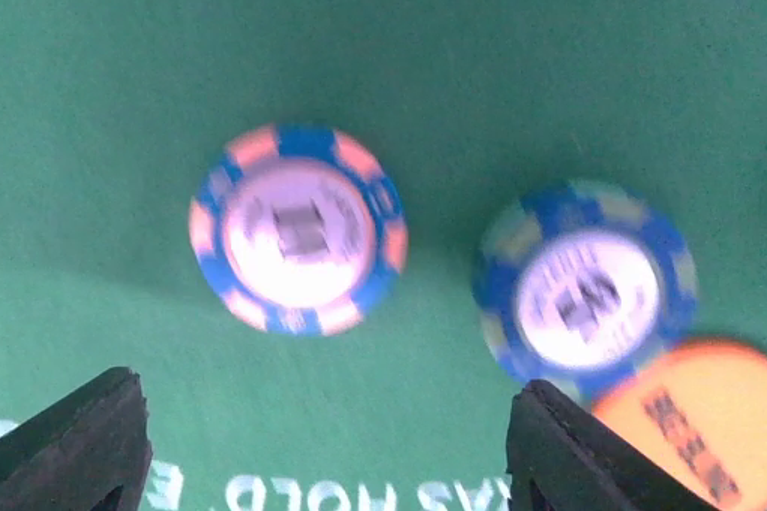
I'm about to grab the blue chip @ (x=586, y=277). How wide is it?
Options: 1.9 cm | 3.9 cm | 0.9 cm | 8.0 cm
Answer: 3.9 cm
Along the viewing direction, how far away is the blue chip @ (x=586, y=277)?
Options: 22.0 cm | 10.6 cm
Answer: 10.6 cm
